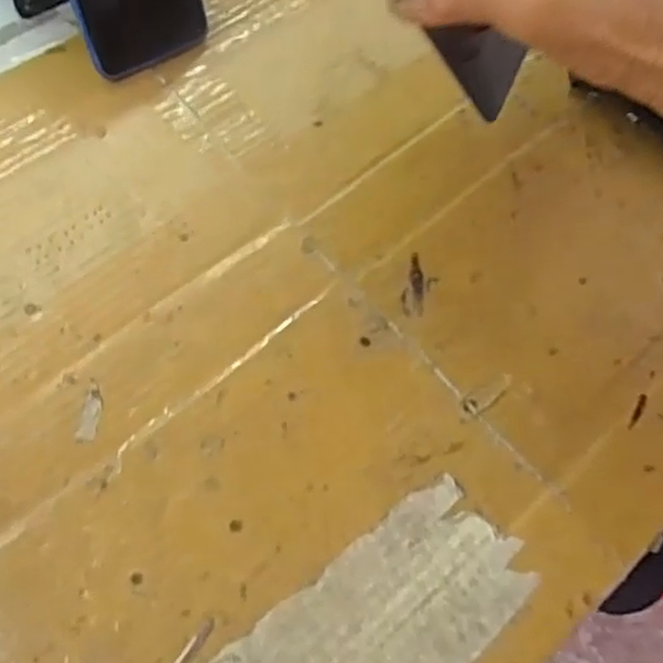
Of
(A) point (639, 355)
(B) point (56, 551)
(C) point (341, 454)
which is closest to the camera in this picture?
(B) point (56, 551)

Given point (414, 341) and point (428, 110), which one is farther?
point (428, 110)

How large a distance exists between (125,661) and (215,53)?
33.5 centimetres

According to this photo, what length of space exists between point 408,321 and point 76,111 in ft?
0.74

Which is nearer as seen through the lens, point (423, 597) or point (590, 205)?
point (423, 597)

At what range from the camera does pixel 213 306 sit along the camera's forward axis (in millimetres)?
369

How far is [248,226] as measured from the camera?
39.4 cm

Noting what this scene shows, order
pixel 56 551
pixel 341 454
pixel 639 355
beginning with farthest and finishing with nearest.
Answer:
pixel 639 355
pixel 341 454
pixel 56 551

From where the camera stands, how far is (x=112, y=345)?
13.92 inches

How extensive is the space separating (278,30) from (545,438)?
291 millimetres

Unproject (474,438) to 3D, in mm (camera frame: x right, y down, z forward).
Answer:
(67, 50, 369)

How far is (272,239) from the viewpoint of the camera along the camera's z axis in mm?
393

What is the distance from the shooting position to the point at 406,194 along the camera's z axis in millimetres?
417

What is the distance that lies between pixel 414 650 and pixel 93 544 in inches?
5.71

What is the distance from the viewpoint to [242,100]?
42.2 centimetres

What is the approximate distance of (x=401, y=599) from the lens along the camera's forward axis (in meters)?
0.33

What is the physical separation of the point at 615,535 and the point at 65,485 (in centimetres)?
25.3

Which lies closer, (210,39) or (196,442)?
(196,442)

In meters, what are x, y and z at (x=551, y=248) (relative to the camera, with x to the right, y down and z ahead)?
(0.121, -0.048, 0.419)

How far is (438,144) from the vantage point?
1.418 ft

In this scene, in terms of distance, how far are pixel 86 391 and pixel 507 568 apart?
20.9 cm

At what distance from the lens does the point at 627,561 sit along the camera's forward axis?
0.36m

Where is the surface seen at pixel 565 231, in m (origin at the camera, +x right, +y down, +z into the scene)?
(0.130, -0.058, 0.425)
